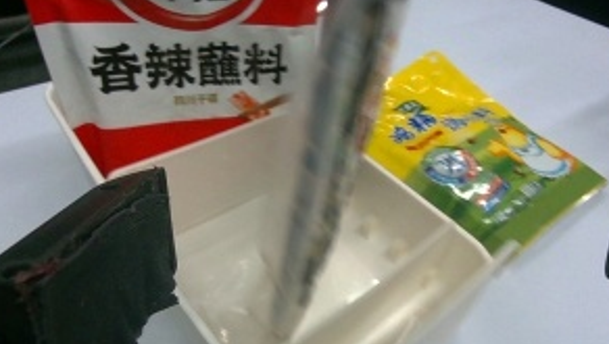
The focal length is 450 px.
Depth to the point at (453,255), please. I'd say 0.239m.
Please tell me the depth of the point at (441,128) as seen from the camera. Its depth is about 0.361m.
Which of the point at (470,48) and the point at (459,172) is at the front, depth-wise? That's the point at (459,172).
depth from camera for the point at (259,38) Roughly 0.273m from the viewpoint.
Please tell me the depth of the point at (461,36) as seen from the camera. About 0.543m from the camera.
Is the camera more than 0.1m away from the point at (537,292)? yep
